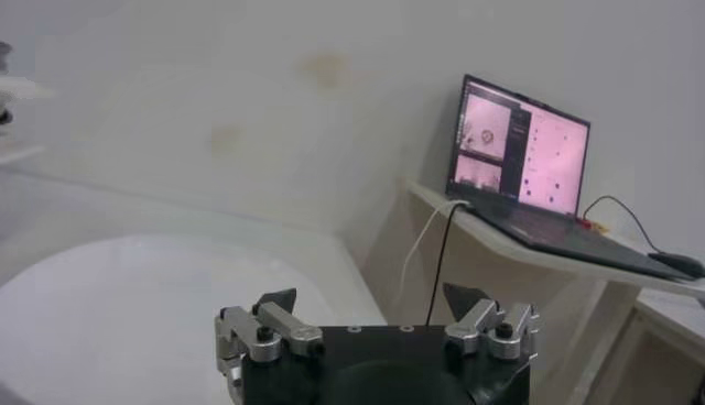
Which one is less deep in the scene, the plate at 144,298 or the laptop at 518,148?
The plate

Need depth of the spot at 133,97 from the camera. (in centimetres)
Approximately 63.1 centimetres

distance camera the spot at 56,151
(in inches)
Approximately 24.5 inches

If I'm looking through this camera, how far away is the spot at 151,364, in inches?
Approximately 12.5 inches

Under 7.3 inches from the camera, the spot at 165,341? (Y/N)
N

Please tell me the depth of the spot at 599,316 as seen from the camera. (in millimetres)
Approximately 831 millimetres

